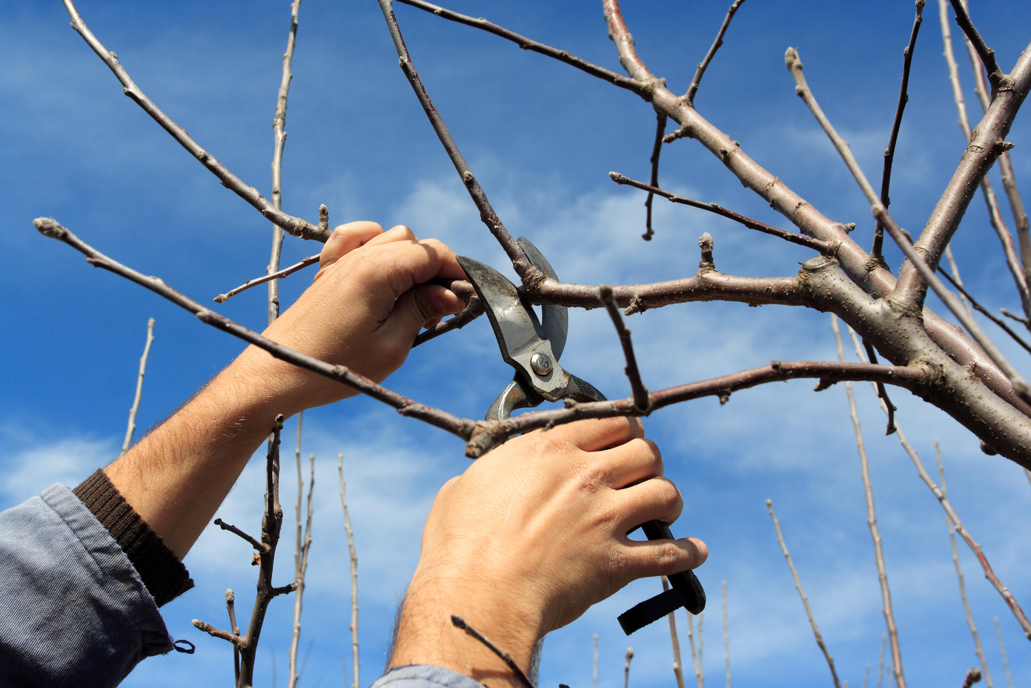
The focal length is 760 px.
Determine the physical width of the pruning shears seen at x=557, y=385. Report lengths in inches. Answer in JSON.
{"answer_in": 2.3}
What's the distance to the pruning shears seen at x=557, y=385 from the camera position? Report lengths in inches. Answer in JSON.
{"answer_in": 16.5}
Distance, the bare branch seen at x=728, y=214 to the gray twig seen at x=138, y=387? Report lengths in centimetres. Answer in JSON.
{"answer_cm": 51.9}
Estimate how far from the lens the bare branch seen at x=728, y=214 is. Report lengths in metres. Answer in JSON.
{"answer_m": 0.375}
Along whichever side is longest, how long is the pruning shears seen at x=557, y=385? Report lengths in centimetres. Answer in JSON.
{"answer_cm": 22.6}
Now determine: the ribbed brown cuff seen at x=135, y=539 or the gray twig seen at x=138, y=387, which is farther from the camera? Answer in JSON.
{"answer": "gray twig"}
